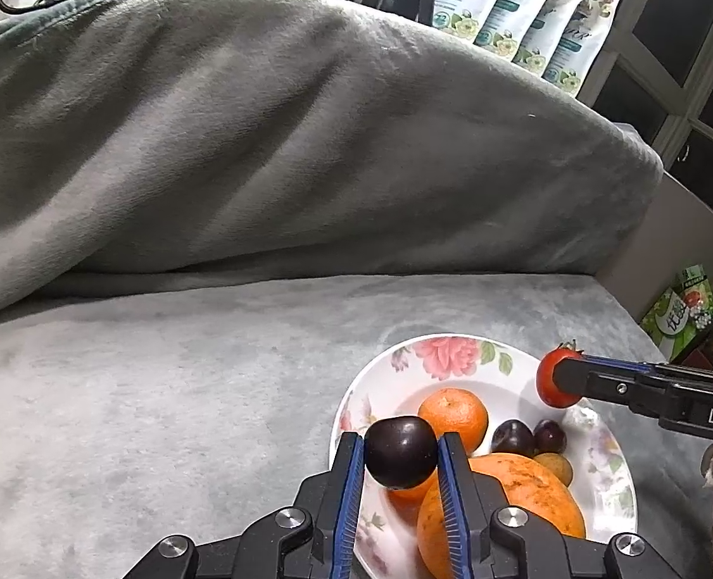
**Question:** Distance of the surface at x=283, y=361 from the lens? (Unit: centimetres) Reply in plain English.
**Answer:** From the viewpoint of this photo, the surface at x=283, y=361 is 22.3 cm away.

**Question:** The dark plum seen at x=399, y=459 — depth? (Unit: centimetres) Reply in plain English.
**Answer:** The camera is separated from the dark plum seen at x=399, y=459 by 10.9 cm.

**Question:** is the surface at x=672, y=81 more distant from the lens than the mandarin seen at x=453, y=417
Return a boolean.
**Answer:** True

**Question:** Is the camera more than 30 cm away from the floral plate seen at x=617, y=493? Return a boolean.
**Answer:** False

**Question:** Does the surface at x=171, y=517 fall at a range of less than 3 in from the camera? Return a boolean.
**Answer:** False

